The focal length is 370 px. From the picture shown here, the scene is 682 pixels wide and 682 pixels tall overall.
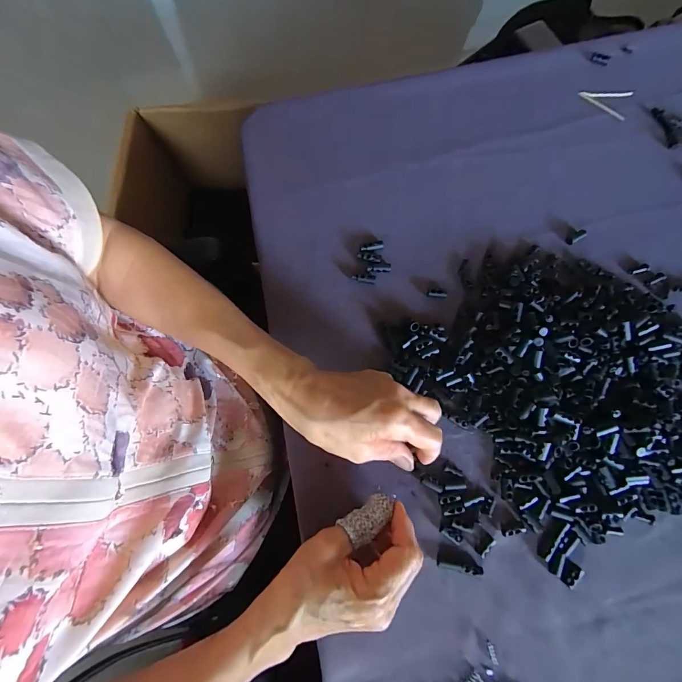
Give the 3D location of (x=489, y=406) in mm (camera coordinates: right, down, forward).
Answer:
(134, 59, 332)

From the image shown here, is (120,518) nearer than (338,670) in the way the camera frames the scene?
Yes

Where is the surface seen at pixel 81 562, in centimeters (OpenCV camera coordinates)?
(-13.4, 11.4, 19.0)

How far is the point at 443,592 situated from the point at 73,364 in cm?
32.0

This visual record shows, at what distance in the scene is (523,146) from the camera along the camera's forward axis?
41.9 cm

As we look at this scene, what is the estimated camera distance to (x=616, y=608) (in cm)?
29.5

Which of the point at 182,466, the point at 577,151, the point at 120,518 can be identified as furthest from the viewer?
the point at 577,151

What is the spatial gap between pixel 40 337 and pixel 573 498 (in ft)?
1.256

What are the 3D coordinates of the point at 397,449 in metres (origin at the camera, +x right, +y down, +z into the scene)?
(0.045, 0.086, 0.293)

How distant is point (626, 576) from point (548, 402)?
0.153m

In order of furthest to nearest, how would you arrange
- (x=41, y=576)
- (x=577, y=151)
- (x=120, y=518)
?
(x=577, y=151) > (x=120, y=518) > (x=41, y=576)

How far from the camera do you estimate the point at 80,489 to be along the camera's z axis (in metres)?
0.190

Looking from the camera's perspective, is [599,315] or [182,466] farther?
[599,315]

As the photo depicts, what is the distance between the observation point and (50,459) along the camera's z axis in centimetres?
18.1

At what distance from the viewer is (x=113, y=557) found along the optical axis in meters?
0.221

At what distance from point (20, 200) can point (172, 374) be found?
5.79 inches

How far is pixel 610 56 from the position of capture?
0.437 metres

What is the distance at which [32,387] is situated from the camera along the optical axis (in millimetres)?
172

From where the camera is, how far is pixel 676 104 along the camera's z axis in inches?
16.75

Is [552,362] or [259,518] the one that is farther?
[259,518]

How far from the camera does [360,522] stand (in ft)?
0.888

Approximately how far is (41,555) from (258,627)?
144mm

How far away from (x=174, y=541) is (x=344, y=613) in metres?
0.133
